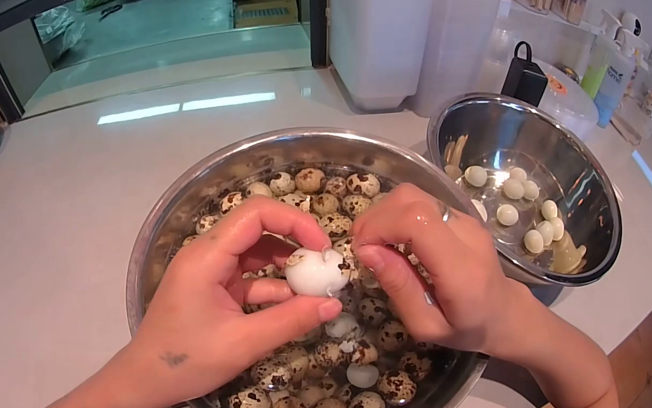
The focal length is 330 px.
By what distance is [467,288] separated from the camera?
0.417 feet

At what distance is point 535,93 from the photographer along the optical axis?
0.409 m

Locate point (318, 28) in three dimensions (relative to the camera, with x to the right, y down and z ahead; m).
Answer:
(-0.003, -0.308, 0.525)

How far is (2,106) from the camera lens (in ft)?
1.398

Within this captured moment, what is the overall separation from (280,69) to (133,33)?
0.616 meters

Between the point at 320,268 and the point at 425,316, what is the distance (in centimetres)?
5.7

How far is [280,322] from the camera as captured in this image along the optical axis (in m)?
0.135

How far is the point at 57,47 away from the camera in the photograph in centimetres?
63.8

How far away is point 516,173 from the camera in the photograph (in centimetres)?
40.8

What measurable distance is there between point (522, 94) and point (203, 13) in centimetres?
94.6

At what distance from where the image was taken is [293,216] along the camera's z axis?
0.463 ft

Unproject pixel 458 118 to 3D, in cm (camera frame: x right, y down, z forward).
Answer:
(15.6, -9.4, 35.0)

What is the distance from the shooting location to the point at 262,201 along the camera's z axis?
0.454 feet

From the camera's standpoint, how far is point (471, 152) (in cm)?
38.1

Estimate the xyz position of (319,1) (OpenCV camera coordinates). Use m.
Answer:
(0.003, -0.339, 0.482)
